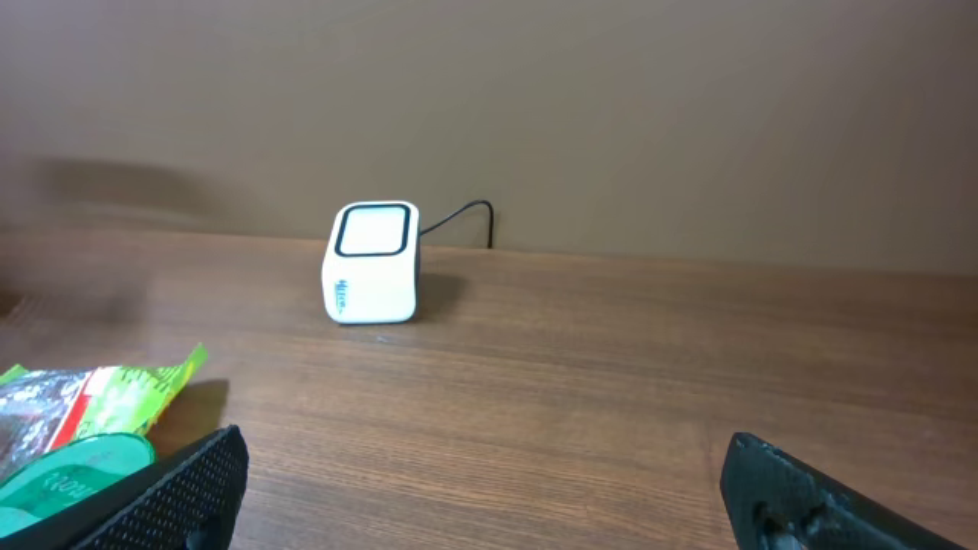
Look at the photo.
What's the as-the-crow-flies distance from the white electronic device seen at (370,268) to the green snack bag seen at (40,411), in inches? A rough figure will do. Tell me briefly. Estimated: 10 in.
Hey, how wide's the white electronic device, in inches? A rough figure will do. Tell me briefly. roughly 4 in
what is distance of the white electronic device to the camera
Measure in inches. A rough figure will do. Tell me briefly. Estimated at 18 in.
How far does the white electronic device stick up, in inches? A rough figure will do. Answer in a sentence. I'd say 3 in.
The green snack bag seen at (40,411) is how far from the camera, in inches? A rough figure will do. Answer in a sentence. I'd estimate 13 in.
